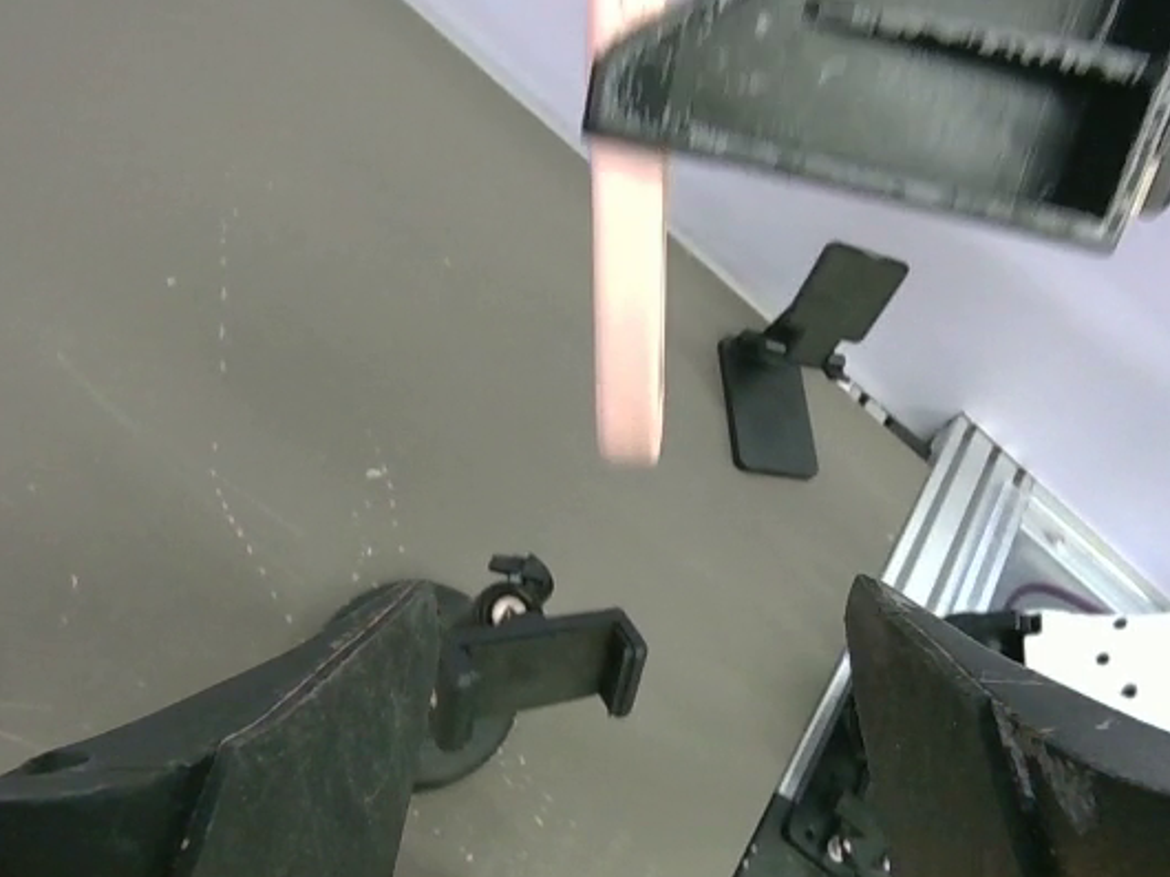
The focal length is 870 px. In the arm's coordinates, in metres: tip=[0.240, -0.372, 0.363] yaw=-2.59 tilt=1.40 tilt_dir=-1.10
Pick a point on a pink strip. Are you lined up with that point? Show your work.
Pink strip: pixel (628, 292)
Going straight down, the gripper lands at: (359, 842)
Gap right in the image ≈ -0.013 m, ignoring height (the point only appears right of the landing spot because of the viewpoint)
Gap up in the image ≈ 0.046 m
Image right, in the arm's axes = (cos(yaw), sin(yaw)) = (cos(-2.59), sin(-2.59)) = (-0.852, -0.524)
Image up, in the arm's axes = (-sin(yaw), cos(yaw)) = (0.524, -0.852)
Move = gap right * image right + gap up * image up = -0.013 * (-0.852, -0.524) + 0.046 * (0.524, -0.852) = (0.035, -0.032) m
Goal = tip + move = (0.240, -0.372) + (0.035, -0.032) = (0.275, -0.404) m
Length of the move = sqrt(0.035^2 + (-0.032)^2) = 0.047 m
Lined up (within 0.02 m)? 0.047 >= 0.02, so no
